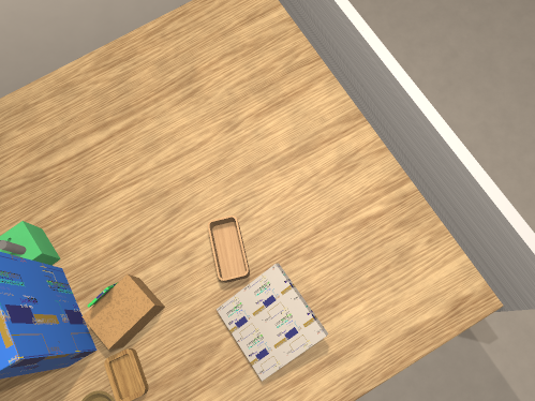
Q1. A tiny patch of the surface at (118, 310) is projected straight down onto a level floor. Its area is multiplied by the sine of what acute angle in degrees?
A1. approximately 90°

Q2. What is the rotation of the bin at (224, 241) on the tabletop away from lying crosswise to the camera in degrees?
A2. approximately 76°

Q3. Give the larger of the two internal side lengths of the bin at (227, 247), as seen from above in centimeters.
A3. approximately 11 cm

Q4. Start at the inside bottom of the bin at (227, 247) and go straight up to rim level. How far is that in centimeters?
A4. approximately 3 cm

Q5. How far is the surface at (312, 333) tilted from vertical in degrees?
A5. approximately 70°

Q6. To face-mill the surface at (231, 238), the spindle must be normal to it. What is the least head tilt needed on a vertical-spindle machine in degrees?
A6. approximately 0°

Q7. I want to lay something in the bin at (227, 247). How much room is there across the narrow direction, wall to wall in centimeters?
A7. approximately 5 cm

